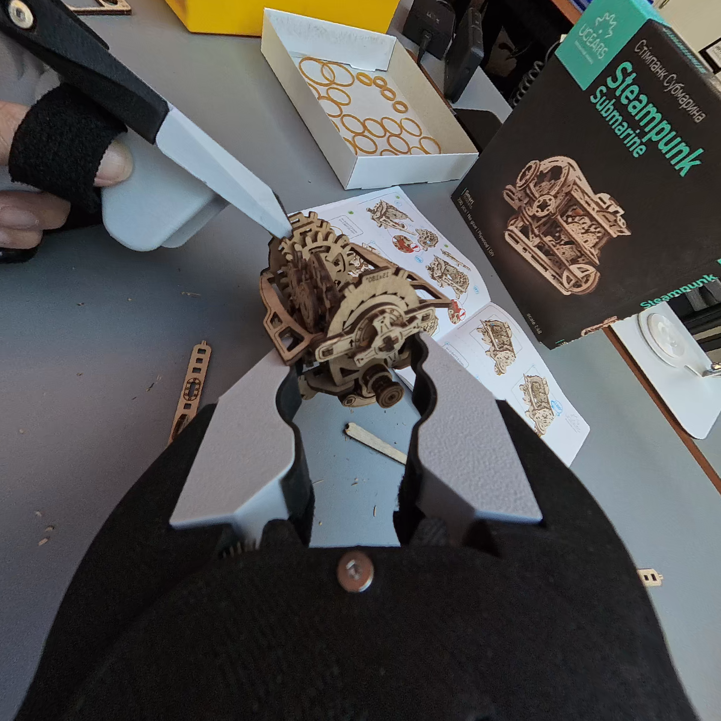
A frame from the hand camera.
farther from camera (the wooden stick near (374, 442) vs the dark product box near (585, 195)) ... the dark product box
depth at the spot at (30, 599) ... 0.124m
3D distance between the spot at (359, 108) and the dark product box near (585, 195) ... 0.254m
